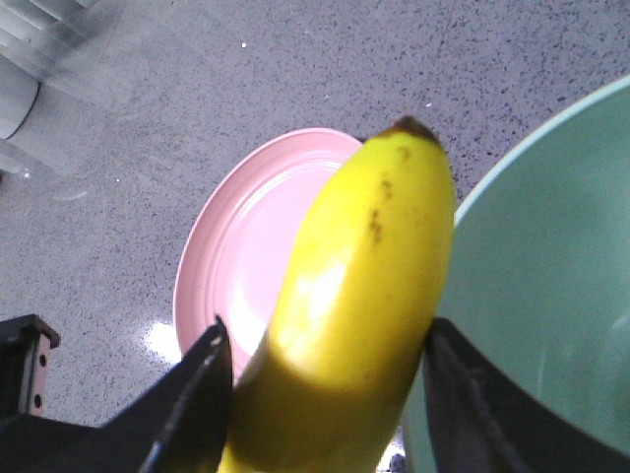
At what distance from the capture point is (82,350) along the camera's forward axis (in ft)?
1.621

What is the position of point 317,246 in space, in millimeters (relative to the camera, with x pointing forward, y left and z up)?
(98, 0, -4)

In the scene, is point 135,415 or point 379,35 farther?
point 379,35

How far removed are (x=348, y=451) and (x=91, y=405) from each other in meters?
0.421

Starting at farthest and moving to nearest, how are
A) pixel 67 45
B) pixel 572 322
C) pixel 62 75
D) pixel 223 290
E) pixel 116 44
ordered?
pixel 67 45 → pixel 62 75 → pixel 116 44 → pixel 223 290 → pixel 572 322

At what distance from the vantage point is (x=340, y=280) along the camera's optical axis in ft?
0.308

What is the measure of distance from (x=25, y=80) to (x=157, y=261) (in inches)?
30.62

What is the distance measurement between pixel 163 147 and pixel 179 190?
0.091 m

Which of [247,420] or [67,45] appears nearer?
[247,420]

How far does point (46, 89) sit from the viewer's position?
101.0cm

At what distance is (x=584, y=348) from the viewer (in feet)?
0.644

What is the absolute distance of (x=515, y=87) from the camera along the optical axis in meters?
0.298

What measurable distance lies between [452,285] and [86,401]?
0.407 meters

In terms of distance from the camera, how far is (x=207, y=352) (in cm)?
9.8

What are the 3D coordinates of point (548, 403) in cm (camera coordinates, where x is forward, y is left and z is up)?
(18.8, -8.9, -6.9)

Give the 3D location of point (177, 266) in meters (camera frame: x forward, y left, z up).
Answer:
(0.448, 0.131, -0.037)

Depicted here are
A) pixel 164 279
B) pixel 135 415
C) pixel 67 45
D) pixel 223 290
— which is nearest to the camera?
pixel 135 415

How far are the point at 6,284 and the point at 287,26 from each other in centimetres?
54.9

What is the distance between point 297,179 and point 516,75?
16.7cm

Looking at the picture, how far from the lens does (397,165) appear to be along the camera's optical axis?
0.098 meters

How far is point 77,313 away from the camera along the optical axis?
1.744 feet

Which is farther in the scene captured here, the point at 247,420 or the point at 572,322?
the point at 572,322

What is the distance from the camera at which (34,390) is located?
176 millimetres
